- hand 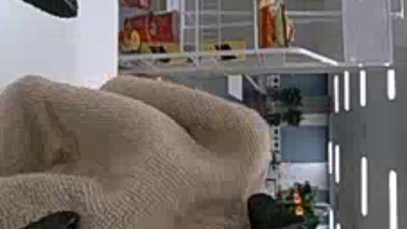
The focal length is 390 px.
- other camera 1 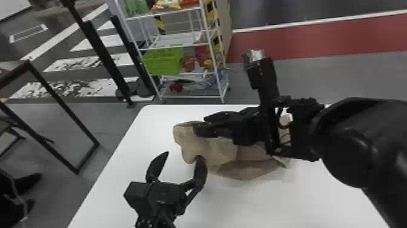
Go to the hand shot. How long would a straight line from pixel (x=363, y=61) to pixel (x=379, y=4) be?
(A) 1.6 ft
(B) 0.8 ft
B
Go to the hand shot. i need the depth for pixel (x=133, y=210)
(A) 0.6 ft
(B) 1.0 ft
A
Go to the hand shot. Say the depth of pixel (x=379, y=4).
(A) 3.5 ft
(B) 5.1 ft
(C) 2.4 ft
B
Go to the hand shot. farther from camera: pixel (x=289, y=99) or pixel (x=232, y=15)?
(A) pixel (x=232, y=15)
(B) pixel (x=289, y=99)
B
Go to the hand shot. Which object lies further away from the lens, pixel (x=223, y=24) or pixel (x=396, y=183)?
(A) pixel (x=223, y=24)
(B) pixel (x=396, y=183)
B
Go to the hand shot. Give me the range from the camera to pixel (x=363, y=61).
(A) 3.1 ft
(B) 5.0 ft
B
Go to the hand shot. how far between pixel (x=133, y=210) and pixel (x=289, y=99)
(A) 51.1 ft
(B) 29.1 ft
B
